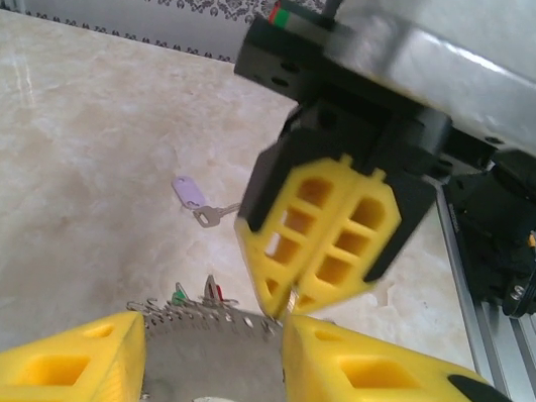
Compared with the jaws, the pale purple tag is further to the left in the image.
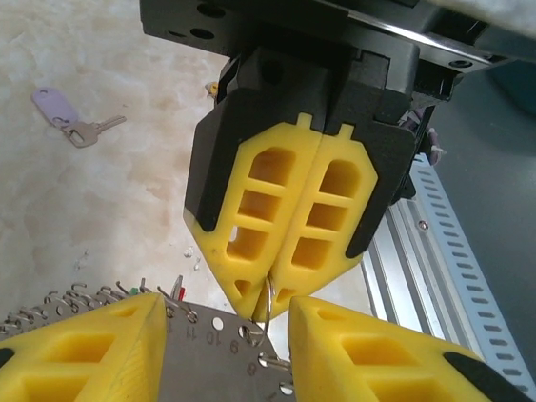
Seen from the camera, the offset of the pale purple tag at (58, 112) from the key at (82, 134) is 2 cm to the left, 2 cm up and 1 cm forward.
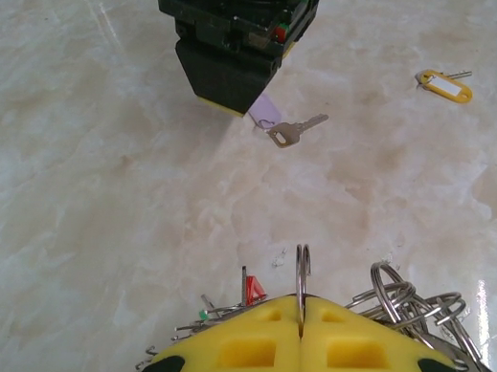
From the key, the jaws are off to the right as seen in the photo.
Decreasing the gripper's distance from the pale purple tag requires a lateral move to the left.
